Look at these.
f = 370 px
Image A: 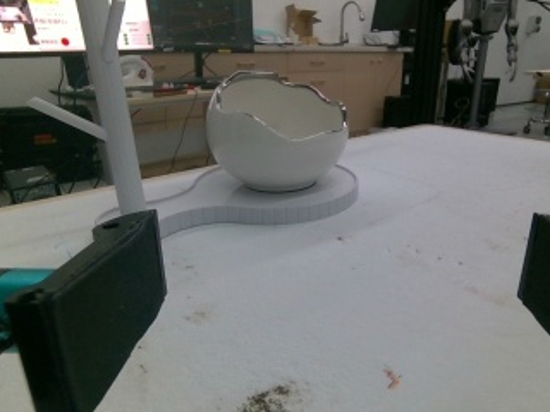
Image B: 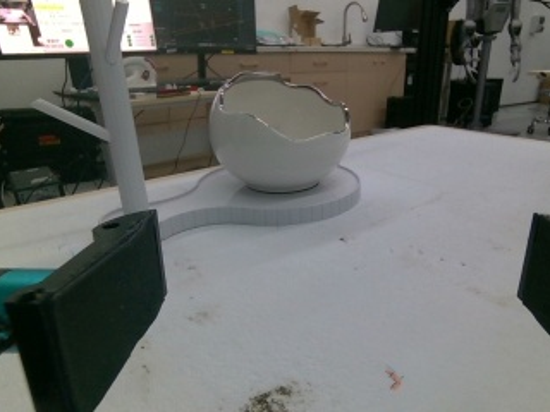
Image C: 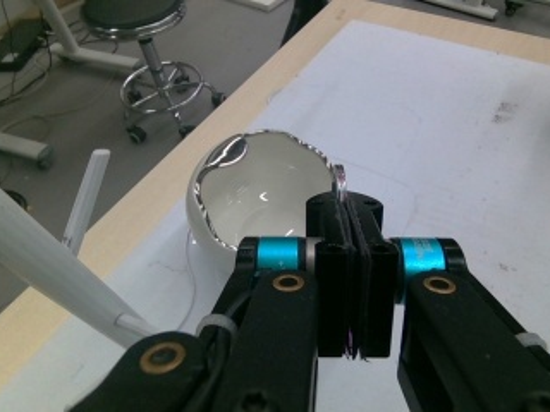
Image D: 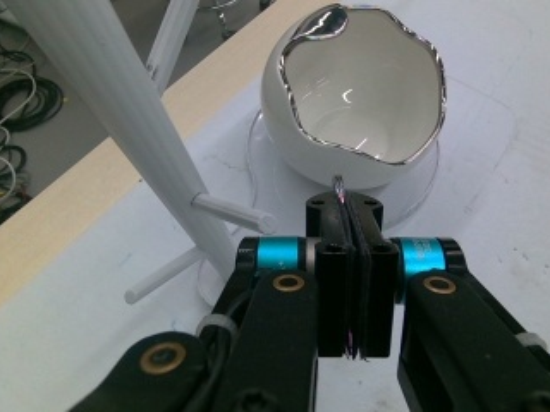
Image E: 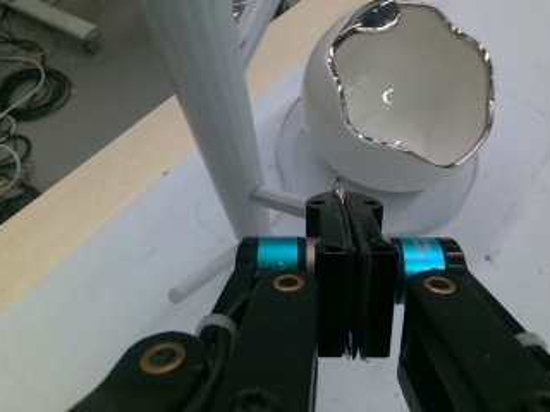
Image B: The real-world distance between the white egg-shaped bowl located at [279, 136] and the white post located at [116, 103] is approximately 12 centimeters.
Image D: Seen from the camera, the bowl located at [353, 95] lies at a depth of 30 centimeters.
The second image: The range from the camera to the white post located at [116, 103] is 27 centimeters.
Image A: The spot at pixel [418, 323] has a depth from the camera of 19 centimeters.
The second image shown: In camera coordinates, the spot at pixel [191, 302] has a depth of 22 centimeters.
